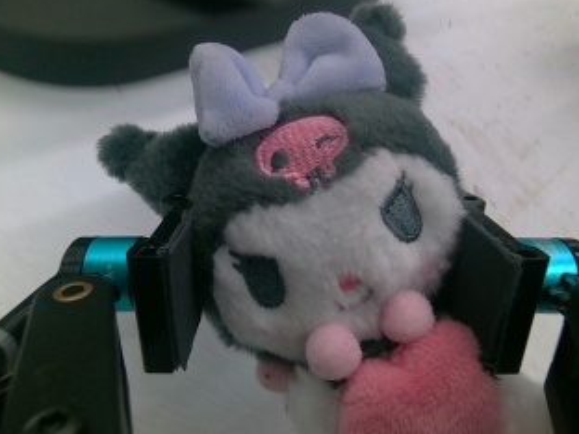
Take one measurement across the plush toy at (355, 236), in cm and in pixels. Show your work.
Real span ≈ 6.0 cm
Opposite edges: (197, 280), (462, 207)
Apparent span = sqrt((462 - 197)^2 + (280 - 207)^2) = 275 px
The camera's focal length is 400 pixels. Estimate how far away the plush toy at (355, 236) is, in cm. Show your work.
Depth = focal length * real span / apparent span = 400 * 6.0 / 275 = 8.7 cm
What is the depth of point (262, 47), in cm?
24.1
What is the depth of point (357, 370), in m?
0.08
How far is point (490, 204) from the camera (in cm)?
22.4
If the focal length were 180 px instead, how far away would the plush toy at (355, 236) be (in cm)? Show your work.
Depth = focal length * real span / apparent span = 180 * 6.0 / 275 = 3.9 cm
